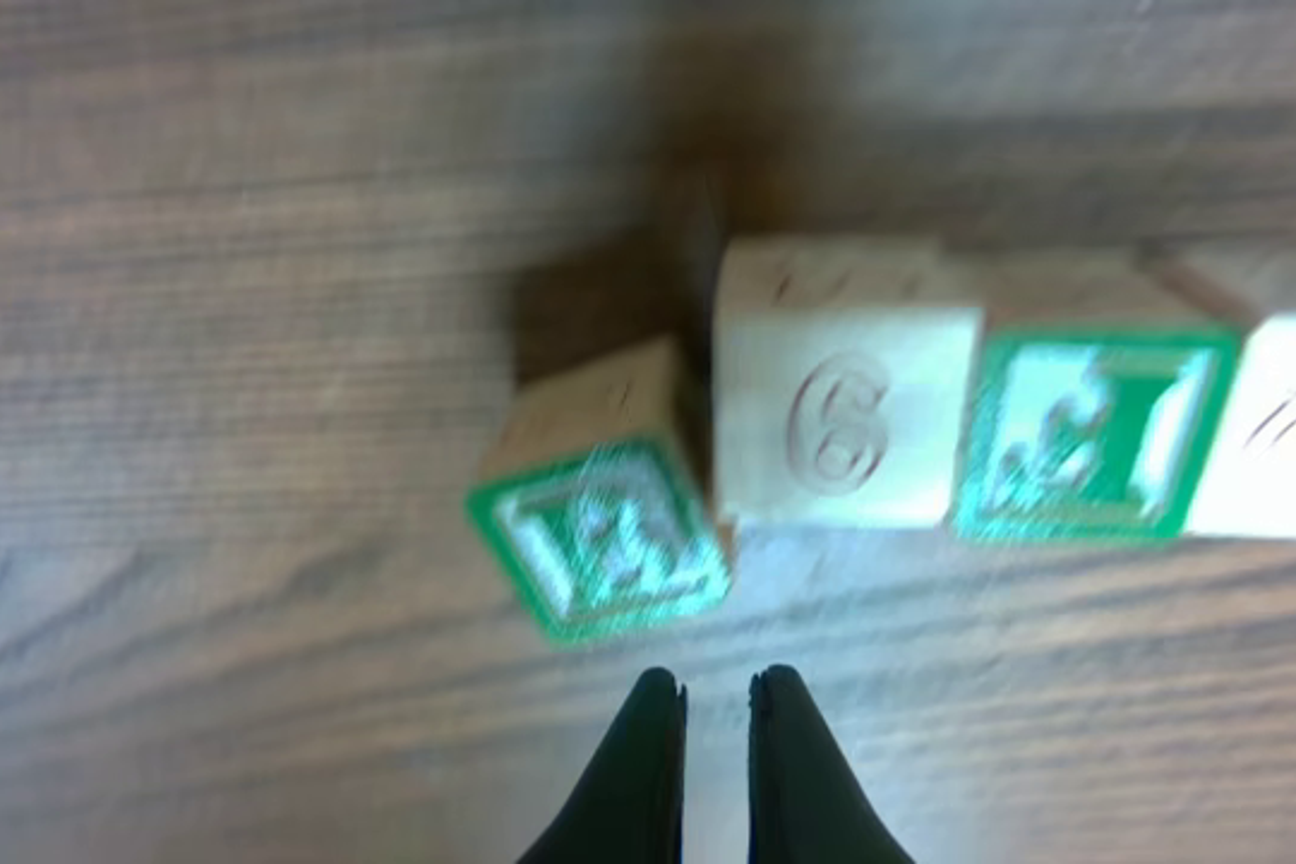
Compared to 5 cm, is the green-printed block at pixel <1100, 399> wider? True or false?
false
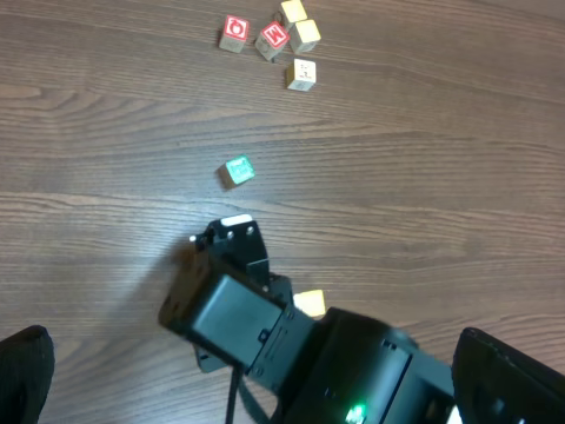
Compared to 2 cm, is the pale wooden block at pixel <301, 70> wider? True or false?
true
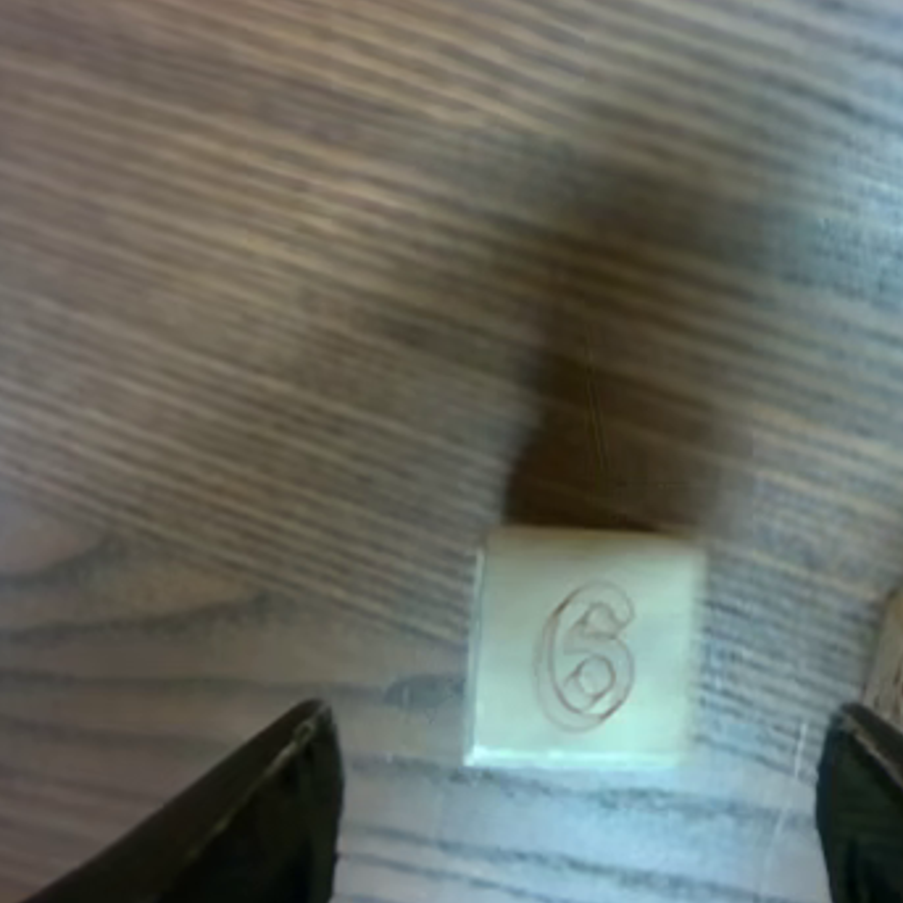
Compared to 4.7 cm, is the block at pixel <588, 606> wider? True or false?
false
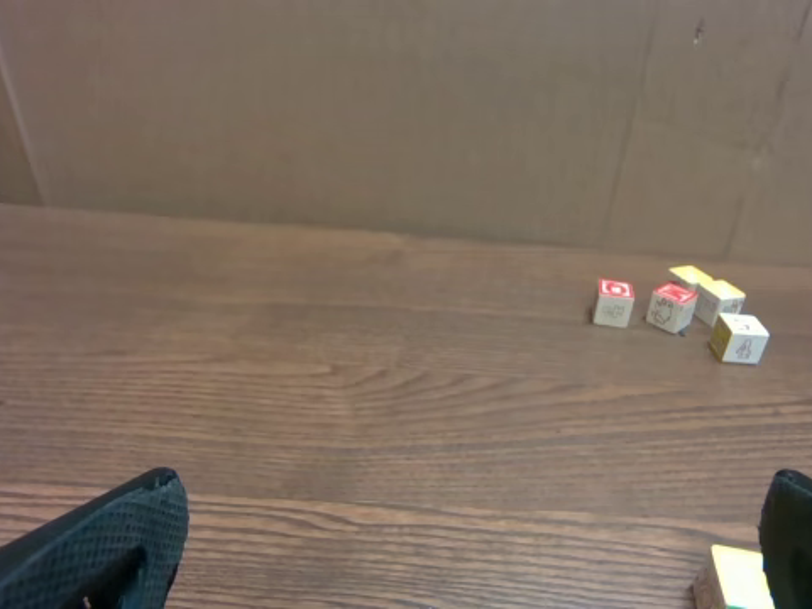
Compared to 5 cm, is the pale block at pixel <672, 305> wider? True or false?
false
